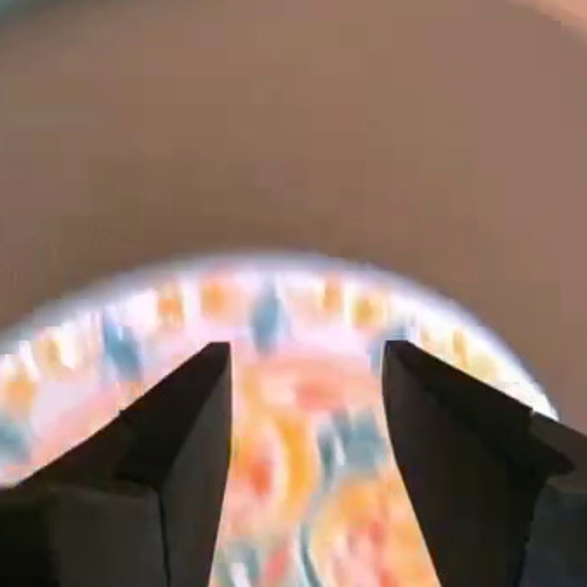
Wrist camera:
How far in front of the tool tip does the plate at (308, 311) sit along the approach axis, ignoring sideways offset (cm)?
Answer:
3.4cm
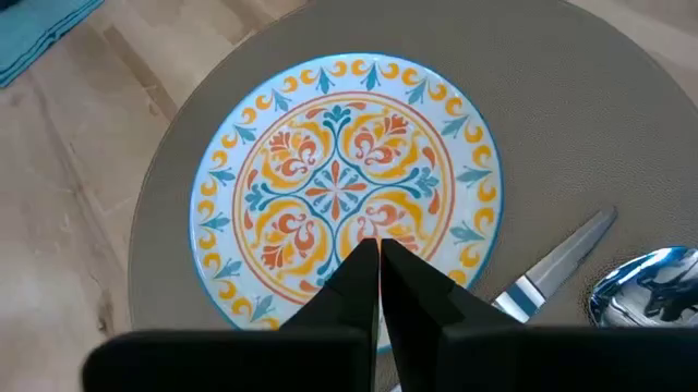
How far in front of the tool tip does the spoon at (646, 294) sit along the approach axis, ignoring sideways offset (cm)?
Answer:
2.7cm
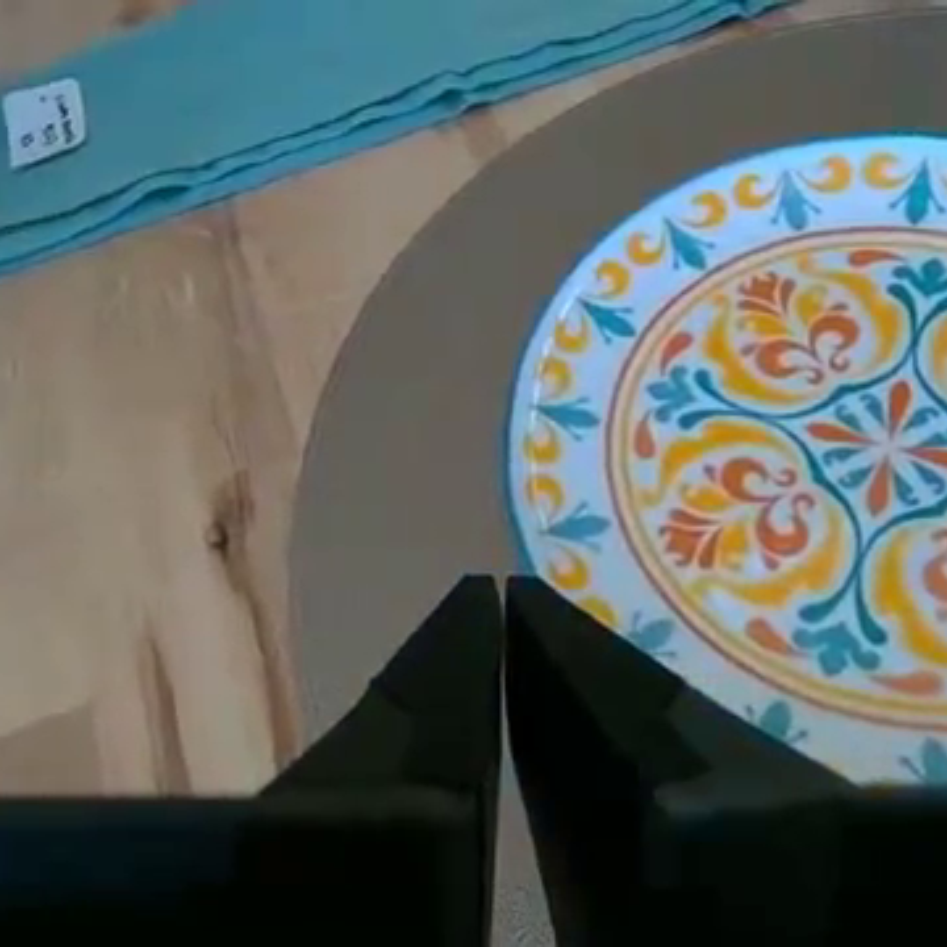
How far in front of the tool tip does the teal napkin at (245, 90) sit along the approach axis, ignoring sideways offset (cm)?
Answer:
30.5cm
